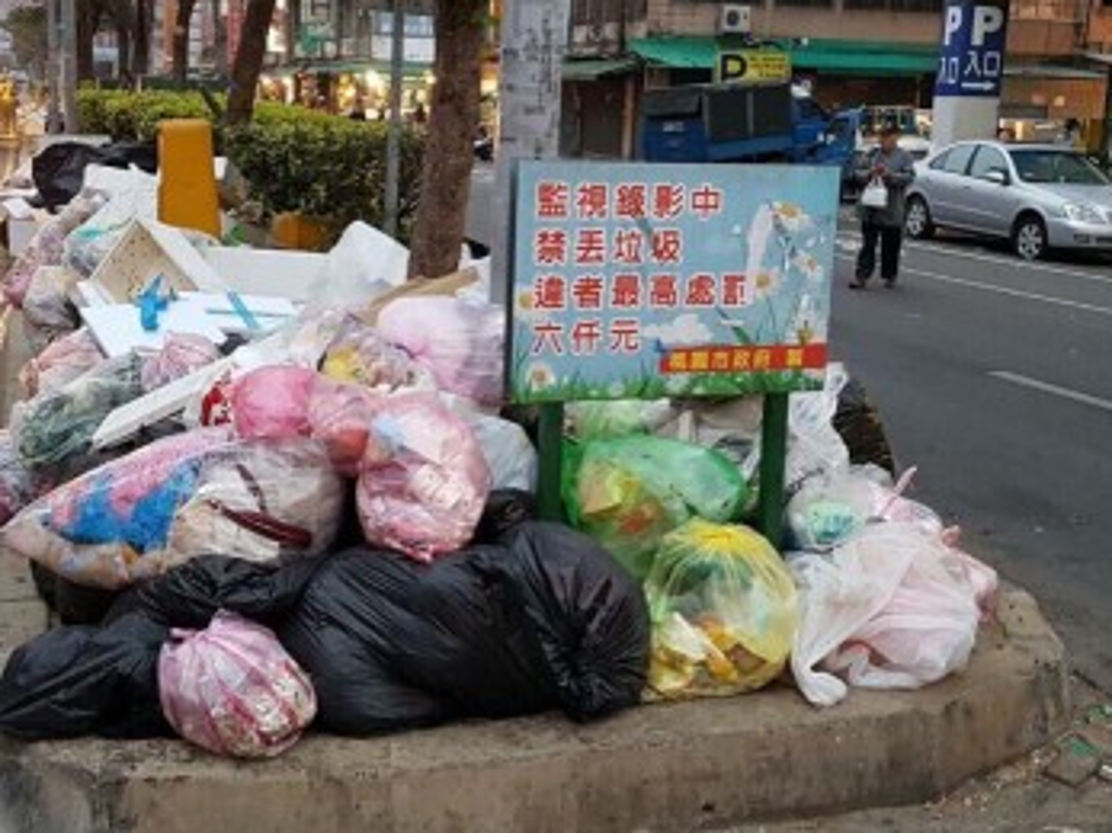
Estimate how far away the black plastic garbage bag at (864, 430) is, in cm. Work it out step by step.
Edge pixels: (850, 378), (892, 472)
Actual size ≈ 35.7 cm
Size in pixels = √((892 - 850)² + (472 - 378)²) = 103 px
Focal length ≈ 1540 px
Distance = focal length × actual size / size in pixels = 1540 × 35.7 / 103 = 533.8 cm
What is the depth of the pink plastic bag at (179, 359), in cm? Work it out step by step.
Edge pixels: (139, 378), (218, 344)
Actual size ≈ 30.0 cm
Size in pixels = √((218 - 139)² + (378 - 344)²) = 86 px
Distance = focal length × actual size / size in pixels = 1540 × 30.0 / 86 = 537.2 cm
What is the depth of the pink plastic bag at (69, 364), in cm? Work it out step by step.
Edge pixels: (18, 385), (94, 341)
Actual size ≈ 34.4 cm
Size in pixels = √((94 - 18)² + (385 - 341)²) = 88 px
Distance = focal length × actual size / size in pixels = 1540 × 34.4 / 88 = 602.0 cm
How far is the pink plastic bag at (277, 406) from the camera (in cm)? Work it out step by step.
Edge pixels: (228, 401), (311, 401)
Actual size ≈ 21.7 cm
Size in pixels = 311 - 228 = 83 px
Distance = focal length × actual size / size in pixels = 1540 × 21.7 / 83 = 402.6 cm
